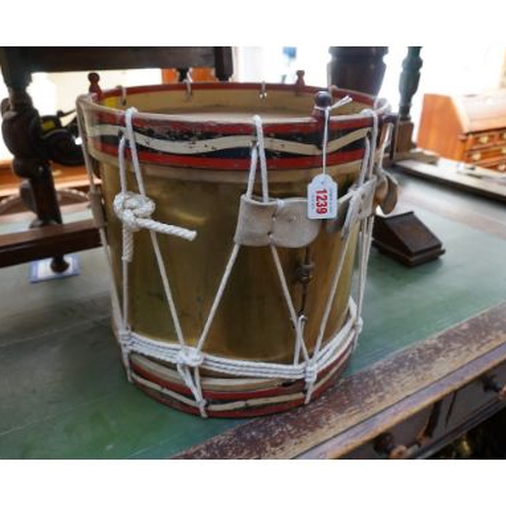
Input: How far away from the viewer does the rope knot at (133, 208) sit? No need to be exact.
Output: 76 cm.
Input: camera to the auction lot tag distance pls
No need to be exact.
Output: 72 cm.
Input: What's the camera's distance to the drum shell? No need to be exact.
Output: 78 cm.
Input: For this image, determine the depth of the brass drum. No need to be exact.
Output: 76 cm.
